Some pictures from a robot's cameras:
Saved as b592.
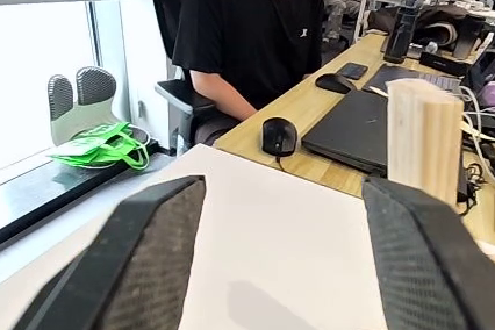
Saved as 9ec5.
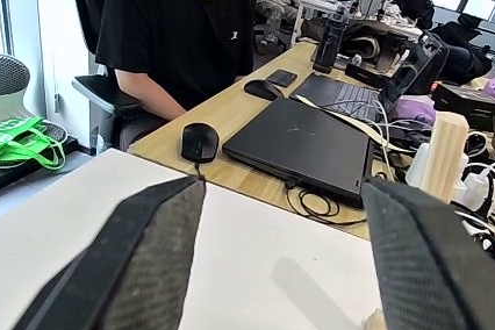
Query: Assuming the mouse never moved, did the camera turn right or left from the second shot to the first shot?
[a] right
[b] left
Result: b
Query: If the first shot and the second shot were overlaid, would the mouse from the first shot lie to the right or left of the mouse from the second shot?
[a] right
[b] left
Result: a
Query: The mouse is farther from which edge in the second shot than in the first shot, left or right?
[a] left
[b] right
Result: b
